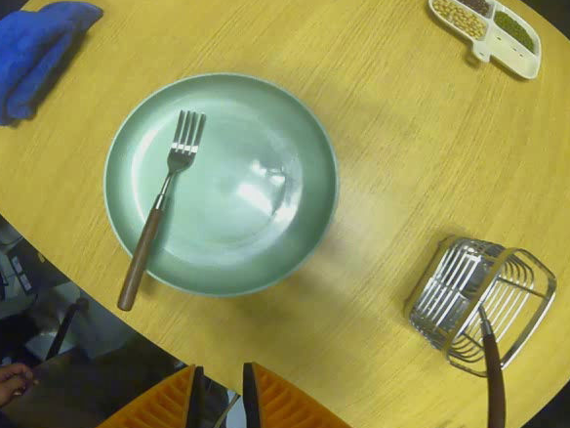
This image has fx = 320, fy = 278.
**Question:** How far does the wooden table at 377,124 lie from the point of view of this shot in metres?
**Answer:** 0.277

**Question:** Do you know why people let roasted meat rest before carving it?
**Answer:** Resting helps the meat keep more of its juices when it is cut.

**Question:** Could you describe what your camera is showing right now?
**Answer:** My camera is looking down at a yellowish wooden table with a fork lying across a pale green plate, a wire basket to the right, a blue cloth in one corner and a divided dish in another, with my orange gripper fingers at the bottom edge.

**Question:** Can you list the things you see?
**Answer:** I see a plate, a fork, a metal wire basket with a dark-handled utensil in it, a blue cloth and a divided dish of what look like beans or grains, all on a wooden table.

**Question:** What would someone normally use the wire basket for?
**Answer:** Holding cutlery or small items

